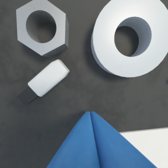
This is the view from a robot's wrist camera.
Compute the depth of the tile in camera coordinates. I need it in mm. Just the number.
122
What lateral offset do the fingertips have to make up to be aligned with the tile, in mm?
77 to the right
